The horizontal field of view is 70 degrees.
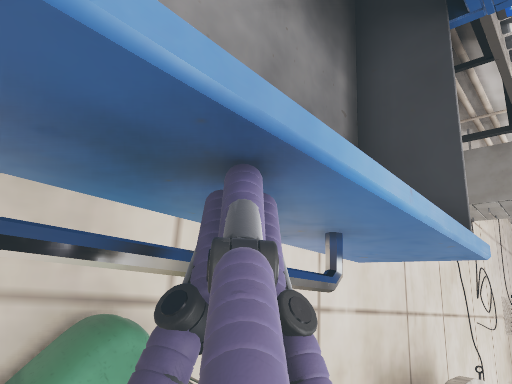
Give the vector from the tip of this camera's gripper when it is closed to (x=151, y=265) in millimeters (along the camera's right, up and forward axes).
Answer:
(-34, -20, 5)

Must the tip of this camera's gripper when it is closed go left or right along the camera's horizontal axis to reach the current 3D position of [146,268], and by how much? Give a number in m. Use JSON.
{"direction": "left", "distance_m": 0.036}

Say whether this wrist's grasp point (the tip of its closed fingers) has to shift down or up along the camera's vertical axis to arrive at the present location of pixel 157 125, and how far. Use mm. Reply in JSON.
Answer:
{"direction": "up", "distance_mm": 27}

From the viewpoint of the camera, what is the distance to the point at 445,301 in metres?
3.402

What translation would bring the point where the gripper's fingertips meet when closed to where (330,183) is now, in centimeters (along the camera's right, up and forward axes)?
(3.5, 1.1, 1.7)

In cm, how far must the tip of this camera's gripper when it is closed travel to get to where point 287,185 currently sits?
3.1

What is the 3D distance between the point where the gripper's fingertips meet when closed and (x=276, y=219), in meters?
0.013

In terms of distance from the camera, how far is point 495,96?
3.282m

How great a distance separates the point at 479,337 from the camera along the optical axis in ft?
13.750

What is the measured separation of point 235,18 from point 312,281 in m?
0.216

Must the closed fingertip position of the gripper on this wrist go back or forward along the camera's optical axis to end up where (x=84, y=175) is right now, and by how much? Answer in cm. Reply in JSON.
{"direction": "forward", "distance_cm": 2.7}

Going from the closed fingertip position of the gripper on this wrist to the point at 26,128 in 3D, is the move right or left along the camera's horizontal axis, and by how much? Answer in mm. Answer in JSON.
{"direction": "left", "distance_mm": 67}

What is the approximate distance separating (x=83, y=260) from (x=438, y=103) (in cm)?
38.4

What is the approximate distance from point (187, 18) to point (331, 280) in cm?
20.3

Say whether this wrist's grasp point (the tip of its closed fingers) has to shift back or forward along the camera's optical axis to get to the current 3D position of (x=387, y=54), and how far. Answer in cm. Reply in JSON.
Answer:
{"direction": "forward", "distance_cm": 31.3}

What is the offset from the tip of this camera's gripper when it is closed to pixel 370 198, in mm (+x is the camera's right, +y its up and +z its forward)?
(57, 4, 34)

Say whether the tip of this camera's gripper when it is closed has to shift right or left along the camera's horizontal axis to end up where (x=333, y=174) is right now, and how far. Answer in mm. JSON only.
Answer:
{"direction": "right", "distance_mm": 34}

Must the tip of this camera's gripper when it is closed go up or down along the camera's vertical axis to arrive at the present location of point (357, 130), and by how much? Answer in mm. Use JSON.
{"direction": "up", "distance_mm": 82}

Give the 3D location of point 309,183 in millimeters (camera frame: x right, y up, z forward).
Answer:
(22, 3, 150)

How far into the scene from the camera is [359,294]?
2.142 m
